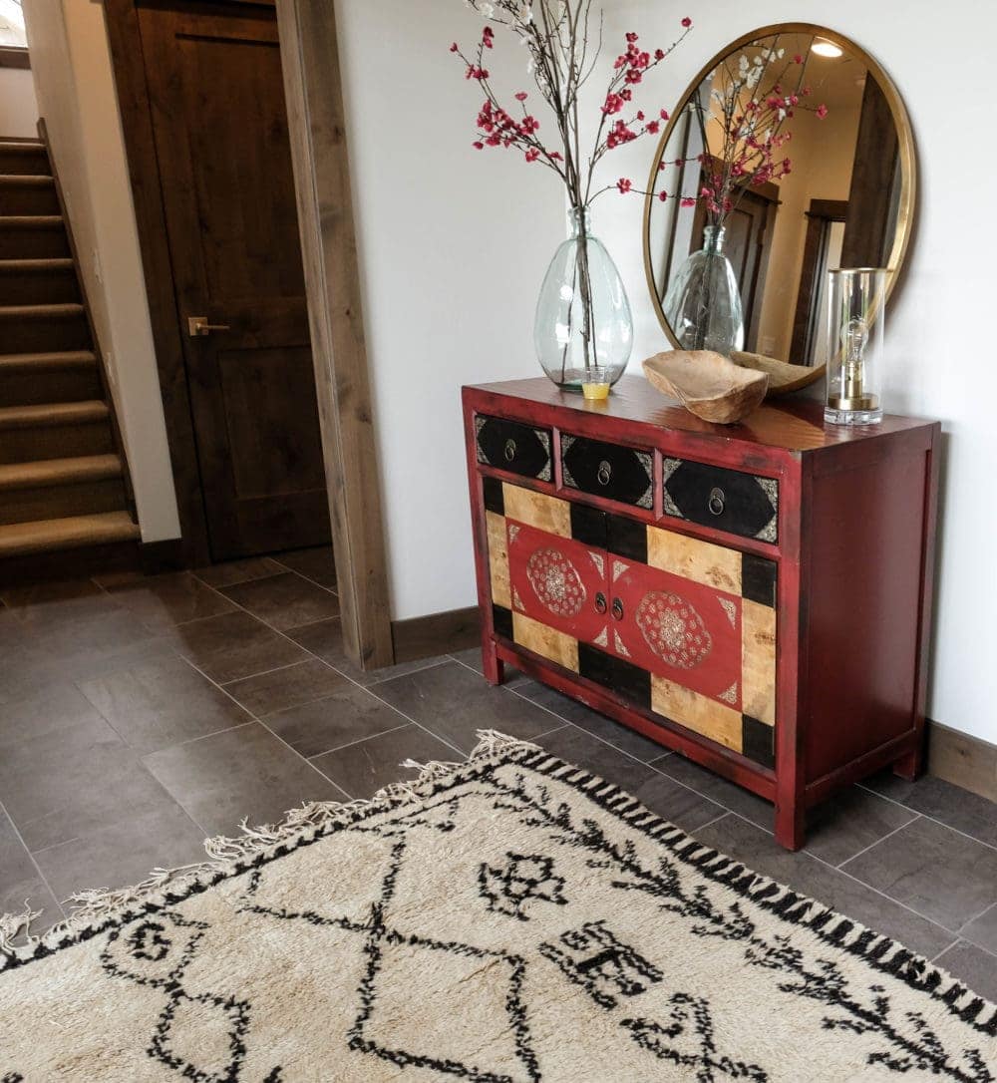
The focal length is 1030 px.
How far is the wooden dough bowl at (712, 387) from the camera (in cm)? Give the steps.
Endpoints: (643, 360), (756, 407)
Actual size: about 26.8 cm
Size in pixels = sqrt((756 - 643)^2 + (407 - 360)^2) = 122 px
Depth = focal length * actual size / size in pixels = 1030 * 26.8 / 122 = 226.3 cm
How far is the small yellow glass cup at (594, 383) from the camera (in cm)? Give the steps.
Endpoints: (596, 365), (596, 402)
Actual size: about 9.1 cm
Size in pixels = 402 - 365 = 37 px
Depth = focal length * actual size / size in pixels = 1030 * 9.1 / 37 = 253.3 cm
